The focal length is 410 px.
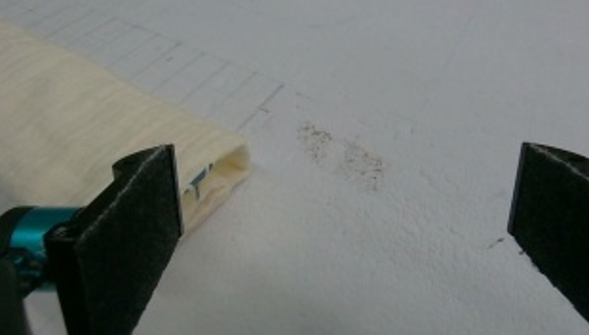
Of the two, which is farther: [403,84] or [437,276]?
[403,84]

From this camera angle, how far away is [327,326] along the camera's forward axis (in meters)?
0.15

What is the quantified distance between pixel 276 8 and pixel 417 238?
0.644 feet

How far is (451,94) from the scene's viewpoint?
0.23 metres

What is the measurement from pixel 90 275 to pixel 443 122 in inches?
7.54

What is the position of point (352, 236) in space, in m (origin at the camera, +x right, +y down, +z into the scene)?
(0.024, 0.029, 0.172)

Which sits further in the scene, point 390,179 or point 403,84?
point 403,84

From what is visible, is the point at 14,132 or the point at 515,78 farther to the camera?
the point at 515,78

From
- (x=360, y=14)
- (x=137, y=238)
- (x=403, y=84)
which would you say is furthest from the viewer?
(x=360, y=14)

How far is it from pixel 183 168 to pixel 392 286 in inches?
3.68

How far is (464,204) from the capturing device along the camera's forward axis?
18.3 cm

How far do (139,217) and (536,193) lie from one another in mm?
84

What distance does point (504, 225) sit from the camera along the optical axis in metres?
0.18

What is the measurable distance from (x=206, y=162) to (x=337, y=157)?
0.213ft

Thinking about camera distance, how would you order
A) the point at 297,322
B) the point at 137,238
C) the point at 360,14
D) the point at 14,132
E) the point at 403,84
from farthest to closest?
the point at 360,14 → the point at 403,84 → the point at 14,132 → the point at 297,322 → the point at 137,238

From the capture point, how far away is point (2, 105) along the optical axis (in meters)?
0.19

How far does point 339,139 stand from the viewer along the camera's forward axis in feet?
0.68

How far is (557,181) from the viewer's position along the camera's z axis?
0.272ft

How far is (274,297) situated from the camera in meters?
0.15

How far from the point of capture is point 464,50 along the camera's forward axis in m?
0.26

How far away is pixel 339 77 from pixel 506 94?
0.10 m

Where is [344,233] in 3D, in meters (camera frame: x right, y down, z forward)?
(0.021, 0.027, 0.173)

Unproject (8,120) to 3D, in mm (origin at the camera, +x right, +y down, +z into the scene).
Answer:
(-129, -21, 187)
